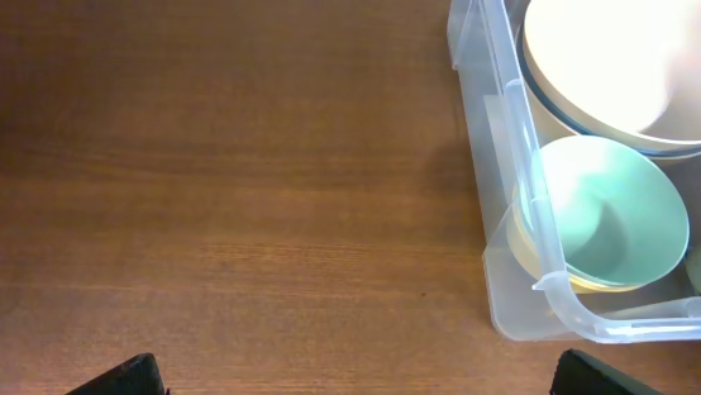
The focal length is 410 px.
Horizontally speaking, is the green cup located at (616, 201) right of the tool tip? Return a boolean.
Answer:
True
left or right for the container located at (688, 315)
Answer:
Right
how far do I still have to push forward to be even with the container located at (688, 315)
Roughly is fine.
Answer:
4 inches
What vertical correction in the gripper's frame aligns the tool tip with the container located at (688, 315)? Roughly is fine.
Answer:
Down by 2 inches
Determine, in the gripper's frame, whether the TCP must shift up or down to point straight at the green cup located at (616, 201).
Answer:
Down
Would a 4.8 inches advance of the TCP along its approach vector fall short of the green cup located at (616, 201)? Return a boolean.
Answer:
True
